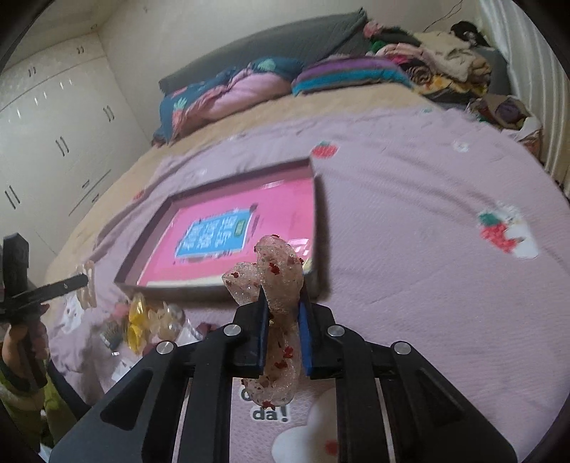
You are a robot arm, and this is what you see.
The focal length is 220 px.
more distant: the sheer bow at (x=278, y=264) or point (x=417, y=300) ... point (x=417, y=300)
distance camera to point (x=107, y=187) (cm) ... 186.3
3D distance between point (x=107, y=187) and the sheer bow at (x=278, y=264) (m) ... 2.719
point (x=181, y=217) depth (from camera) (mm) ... 408
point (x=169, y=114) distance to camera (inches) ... 45.3
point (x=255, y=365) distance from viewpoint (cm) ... 6.4
